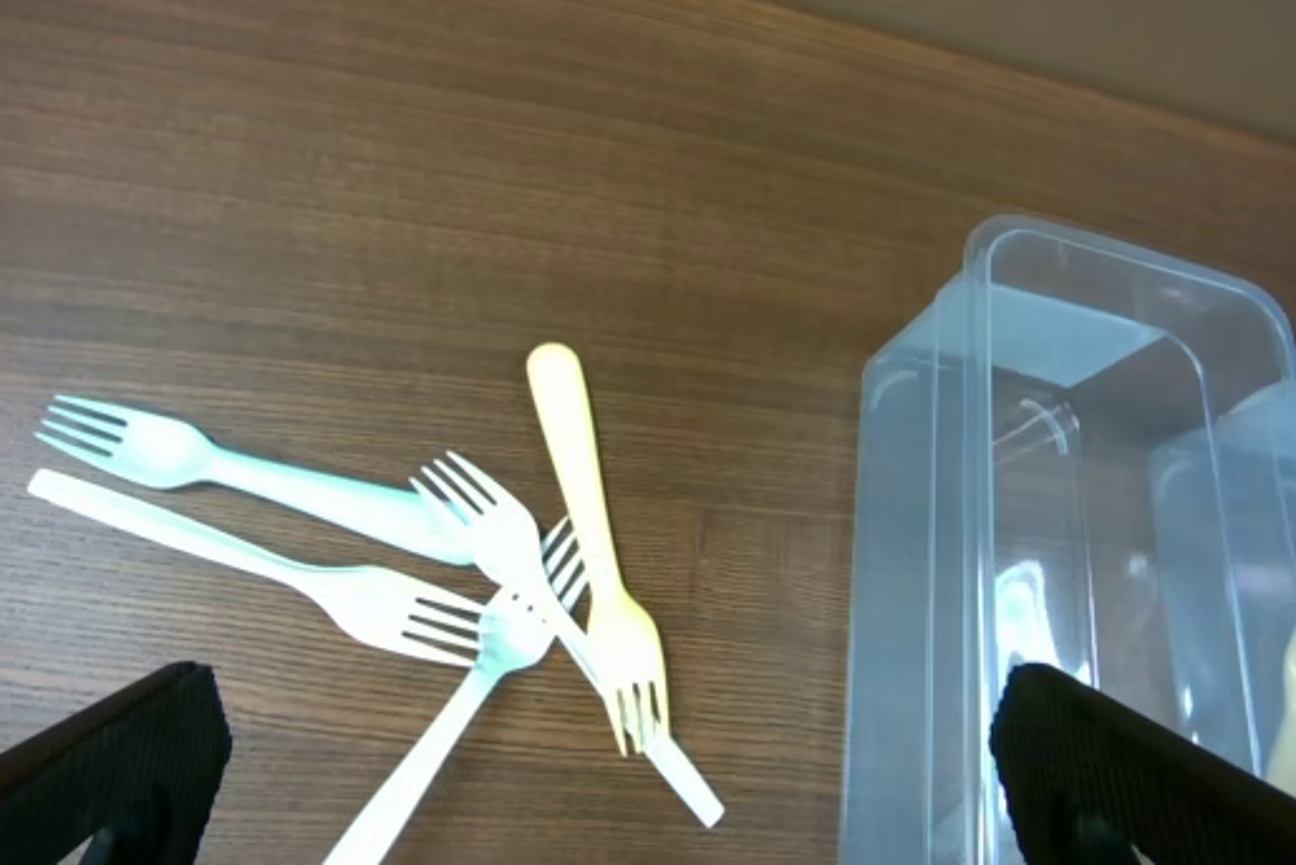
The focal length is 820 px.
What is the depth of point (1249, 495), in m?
0.309
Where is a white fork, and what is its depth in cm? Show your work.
Pixel: (394, 611)
Opposite edges: (29, 490), (474, 639)
Size in pixels = sqrt((474 - 29)^2 + (639 - 490)^2) = 469 px
Physical size ≈ 16.3 cm
Depth = focal length * physical size / size in pixels = 820 * 16.3 / 469 = 28.5 cm
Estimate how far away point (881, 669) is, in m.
0.298
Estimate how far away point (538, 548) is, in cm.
30.7
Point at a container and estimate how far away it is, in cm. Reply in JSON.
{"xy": [1095, 528], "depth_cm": 37.0}
